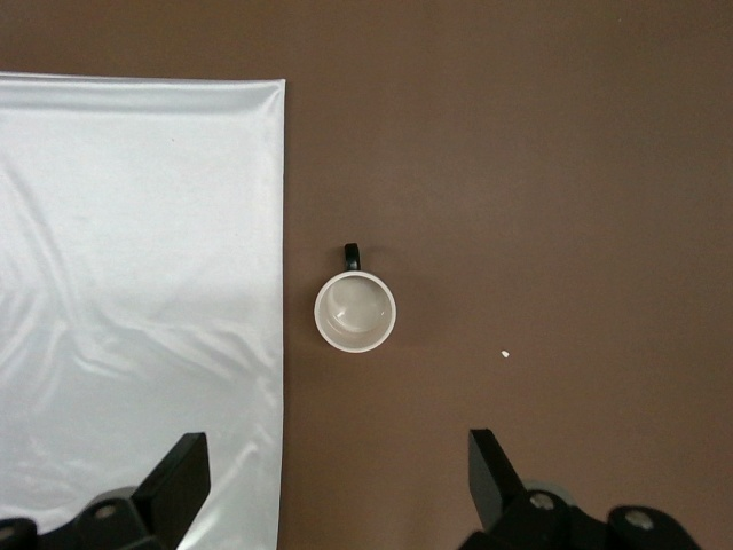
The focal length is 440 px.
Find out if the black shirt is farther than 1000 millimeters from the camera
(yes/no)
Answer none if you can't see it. none
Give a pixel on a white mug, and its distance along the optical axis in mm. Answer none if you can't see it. (357, 312), 605 millimeters
